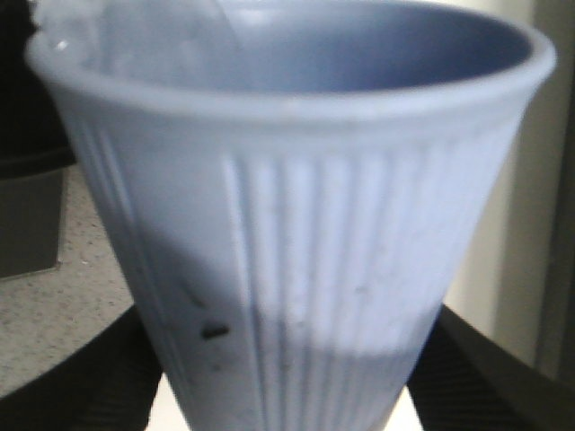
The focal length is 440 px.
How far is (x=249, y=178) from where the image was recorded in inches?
2.04

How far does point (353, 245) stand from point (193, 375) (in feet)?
0.132

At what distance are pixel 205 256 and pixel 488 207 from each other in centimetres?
31.6

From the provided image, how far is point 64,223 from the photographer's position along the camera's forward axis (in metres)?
0.300

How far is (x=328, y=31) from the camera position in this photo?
100 millimetres

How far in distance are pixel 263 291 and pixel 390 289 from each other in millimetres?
19

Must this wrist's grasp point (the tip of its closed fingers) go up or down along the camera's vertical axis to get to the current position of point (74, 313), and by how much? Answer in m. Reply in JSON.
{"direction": "down", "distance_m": 0.047}

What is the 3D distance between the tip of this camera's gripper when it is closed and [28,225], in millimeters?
223

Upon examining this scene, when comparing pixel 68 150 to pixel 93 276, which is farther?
pixel 93 276

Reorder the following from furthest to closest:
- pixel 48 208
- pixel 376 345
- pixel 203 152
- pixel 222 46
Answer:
pixel 48 208, pixel 222 46, pixel 376 345, pixel 203 152

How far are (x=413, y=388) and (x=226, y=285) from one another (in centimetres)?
4.9

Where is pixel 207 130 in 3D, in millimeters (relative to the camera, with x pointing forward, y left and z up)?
(48, 9, 8)

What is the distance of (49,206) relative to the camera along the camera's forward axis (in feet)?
0.931

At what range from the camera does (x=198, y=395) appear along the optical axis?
81 mm

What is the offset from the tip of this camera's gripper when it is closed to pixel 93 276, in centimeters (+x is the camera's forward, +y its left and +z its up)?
(22.4, 15.2, -2.2)

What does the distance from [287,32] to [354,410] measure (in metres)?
0.081

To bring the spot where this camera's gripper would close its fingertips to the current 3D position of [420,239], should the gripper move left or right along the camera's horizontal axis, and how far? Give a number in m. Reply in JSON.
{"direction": "right", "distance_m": 0.017}

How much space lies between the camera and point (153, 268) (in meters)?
0.065

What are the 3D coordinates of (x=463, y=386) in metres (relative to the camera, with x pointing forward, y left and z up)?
(0.073, -0.028, -0.030)

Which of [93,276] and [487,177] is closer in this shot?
[487,177]

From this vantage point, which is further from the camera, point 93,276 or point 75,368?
point 93,276

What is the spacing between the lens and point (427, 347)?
0.284ft

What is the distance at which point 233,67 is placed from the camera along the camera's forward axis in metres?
0.103

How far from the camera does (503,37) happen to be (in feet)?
0.265

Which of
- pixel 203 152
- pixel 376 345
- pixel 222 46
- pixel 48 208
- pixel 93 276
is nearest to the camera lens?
pixel 203 152

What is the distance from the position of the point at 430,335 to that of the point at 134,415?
58 millimetres

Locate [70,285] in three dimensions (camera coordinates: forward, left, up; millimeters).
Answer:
(319, 159, -58)
